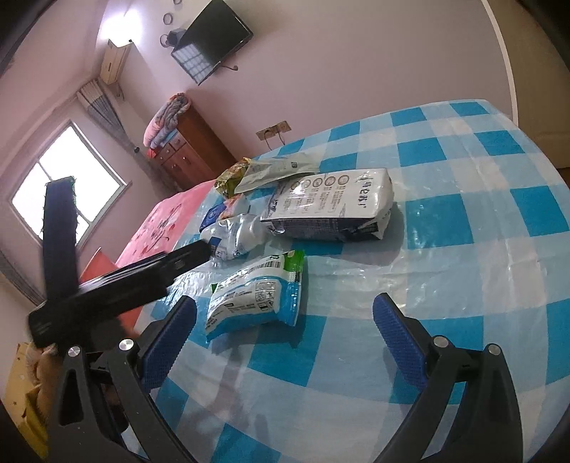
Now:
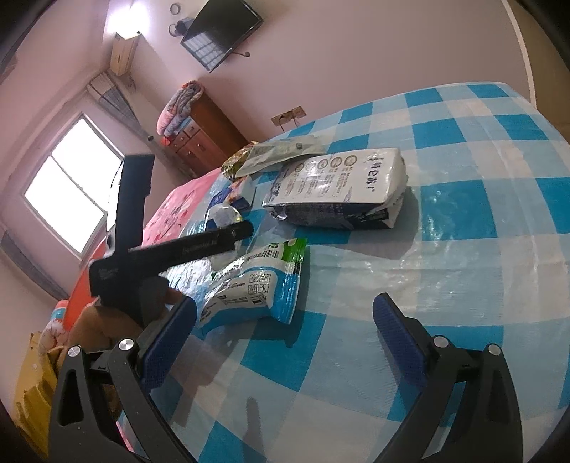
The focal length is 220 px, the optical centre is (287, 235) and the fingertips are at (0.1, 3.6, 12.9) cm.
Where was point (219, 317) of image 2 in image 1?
[224, 324]
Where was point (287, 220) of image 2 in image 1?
[285, 233]
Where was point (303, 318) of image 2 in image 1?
[305, 321]
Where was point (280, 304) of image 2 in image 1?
[286, 309]
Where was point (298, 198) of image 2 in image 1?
[296, 214]
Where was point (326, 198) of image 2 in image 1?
[322, 214]
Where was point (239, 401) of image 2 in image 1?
[248, 402]
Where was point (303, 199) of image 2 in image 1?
[301, 215]
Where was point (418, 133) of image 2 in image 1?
[403, 152]
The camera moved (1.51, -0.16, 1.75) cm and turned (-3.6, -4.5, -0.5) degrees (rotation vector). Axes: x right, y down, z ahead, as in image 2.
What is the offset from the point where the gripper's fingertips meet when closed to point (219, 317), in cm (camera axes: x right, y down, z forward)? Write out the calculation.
Match in image 1: (224, 324)
Lens distortion: small
Without the rotation = (224, 324) rotated by (3.6, 4.5, 0.5) degrees = (243, 306)
Shift in x = 243 − 219 = 24 px
Pixels from centre = 243 − 287 = -44 px
Depth = (focal length × move right − pixels from centre × move ahead) ÷ shift = (220 × 1.51 − (-44) × 1.75) ÷ 24 = (332.2 − (-77)) ÷ 24 = 409.2 ÷ 24 = 17.1 cm
Right of the camera ≈ -5.7 cm
Down from the camera ≈ 6.9 cm
From the fingertips = (right, down, depth) − fingertips = (-5.7, 6.9, 17.1) − (0.1, 3.6, 12.9) = (-5.8, 3.3, 4.2) cm
Between the fingers? no
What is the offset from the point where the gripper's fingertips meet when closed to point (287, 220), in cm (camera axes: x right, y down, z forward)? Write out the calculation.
Match in image 1: (285, 233)
Lens distortion: small
Without the rotation = (285, 233) rotated by (3.6, 4.5, 0.5) degrees = (302, 219)
Shift in x = 302 − 287 = 15 px
Pixels from centre = 302 − 287 = 15 px
Depth = (focal length × move right − pixels from centre × move ahead) ÷ shift = (220 × 1.51 − 15 × 1.75) ÷ 15 = (332.2 − 26.25) ÷ 15 = 305.95 ÷ 15 = 20.4 cm
Right of the camera = (x − centre x) × depth ÷ focal length = (287 − 287) × 20.4 ÷ 220 = 0.0 cm
Down from the camera = (y − centre y) × depth ÷ focal length = (220 − 235) × 20.4 ÷ 220 = -1.4 cm
From the fingertips = (right, down, depth) − fingertips = (0.0, -1.4, 20.4) − (0.1, 3.6, 12.9) = (-0.1, -5.0, 7.5) cm
Between the fingers? no
